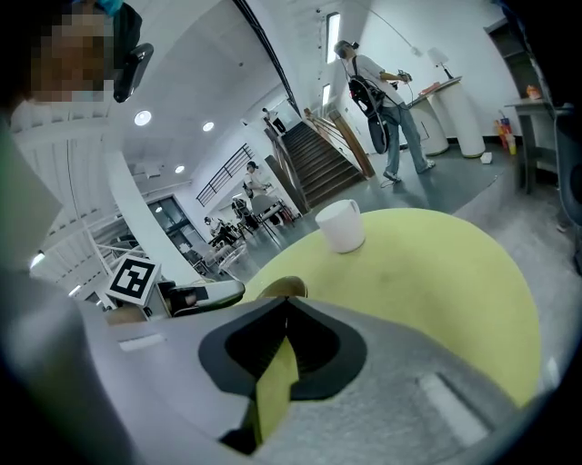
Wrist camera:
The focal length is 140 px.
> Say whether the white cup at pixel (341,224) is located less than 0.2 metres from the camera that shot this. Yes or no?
No.
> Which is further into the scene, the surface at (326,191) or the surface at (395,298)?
The surface at (326,191).
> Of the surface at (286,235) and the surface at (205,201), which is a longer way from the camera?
The surface at (205,201).
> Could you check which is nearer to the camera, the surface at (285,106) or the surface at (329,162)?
The surface at (329,162).
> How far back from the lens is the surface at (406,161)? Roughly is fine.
1.6 metres.
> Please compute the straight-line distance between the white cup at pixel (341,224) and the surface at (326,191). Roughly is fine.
2.5 metres.
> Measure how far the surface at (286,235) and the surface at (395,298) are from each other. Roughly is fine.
2.1 metres.
